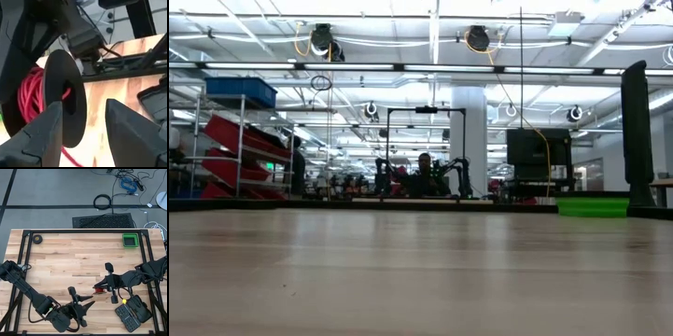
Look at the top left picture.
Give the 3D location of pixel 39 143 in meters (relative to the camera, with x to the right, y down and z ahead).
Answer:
(-0.012, 0.017, 0.063)

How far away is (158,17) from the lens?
7.819 ft

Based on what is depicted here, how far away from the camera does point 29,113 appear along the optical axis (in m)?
0.143

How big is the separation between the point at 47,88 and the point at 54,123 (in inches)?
2.65

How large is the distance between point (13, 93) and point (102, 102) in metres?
0.441

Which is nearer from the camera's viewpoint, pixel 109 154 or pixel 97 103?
pixel 109 154

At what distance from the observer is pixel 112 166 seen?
1.418ft

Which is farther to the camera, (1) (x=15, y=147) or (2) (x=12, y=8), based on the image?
(2) (x=12, y=8)

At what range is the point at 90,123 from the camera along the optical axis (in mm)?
533

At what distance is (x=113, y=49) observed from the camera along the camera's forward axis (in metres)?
0.738

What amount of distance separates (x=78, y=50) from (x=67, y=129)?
17.27 inches

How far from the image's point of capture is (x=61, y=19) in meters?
0.162

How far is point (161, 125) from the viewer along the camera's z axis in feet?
1.438

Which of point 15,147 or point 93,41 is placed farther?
point 93,41

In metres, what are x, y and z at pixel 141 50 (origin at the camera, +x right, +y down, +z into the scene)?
(0.171, -0.097, 0.676)

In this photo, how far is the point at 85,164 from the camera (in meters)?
0.456

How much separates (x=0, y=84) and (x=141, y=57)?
52.5cm

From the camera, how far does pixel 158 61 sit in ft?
1.951

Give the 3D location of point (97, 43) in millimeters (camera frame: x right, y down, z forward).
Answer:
(35, -105, 586)

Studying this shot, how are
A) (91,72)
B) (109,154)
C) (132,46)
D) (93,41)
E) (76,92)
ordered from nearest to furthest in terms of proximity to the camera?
(76,92), (109,154), (93,41), (91,72), (132,46)

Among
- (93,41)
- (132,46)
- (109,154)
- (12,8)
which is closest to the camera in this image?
(12,8)
